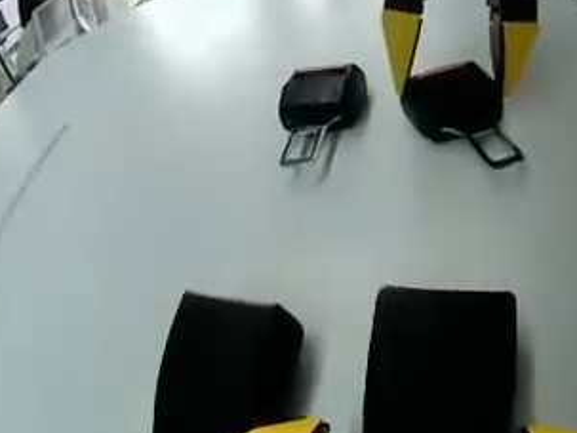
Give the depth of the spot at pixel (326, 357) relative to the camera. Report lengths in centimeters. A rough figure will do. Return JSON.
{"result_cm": 15}

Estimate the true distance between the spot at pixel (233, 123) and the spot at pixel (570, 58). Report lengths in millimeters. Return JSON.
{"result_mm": 242}

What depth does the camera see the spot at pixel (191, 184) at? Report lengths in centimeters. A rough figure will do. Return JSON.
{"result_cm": 24}

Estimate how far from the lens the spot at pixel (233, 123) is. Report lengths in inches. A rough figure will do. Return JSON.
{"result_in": 11}

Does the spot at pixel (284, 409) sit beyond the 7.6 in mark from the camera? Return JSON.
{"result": false}

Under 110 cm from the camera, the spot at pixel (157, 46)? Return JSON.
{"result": true}

